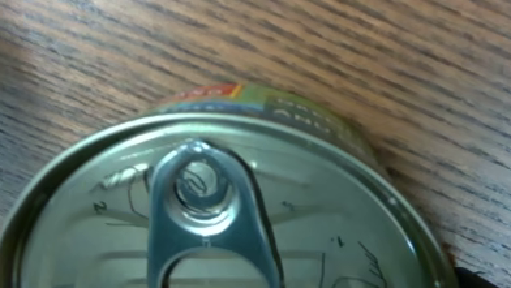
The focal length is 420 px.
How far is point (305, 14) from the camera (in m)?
0.085
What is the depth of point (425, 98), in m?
0.086
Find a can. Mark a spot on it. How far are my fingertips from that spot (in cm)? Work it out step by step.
Where the fingertips would meet: at (247, 287), depth ≈ 9.5 cm
Can: at (217, 243), depth ≈ 7.4 cm
Forward = object depth - fingertip depth = 7.4 - 9.5 = -2.1 cm
Right of the fingertips ≈ -0.5 cm
Down from the fingertips ≈ -1.5 cm
Straight-line distance = sqrt(forward^2 + right^2 + down^2) = sqrt((-2.1)^2 + (-0.5)^2 + (-1.5)^2) = 2.6 cm
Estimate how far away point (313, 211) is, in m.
0.073
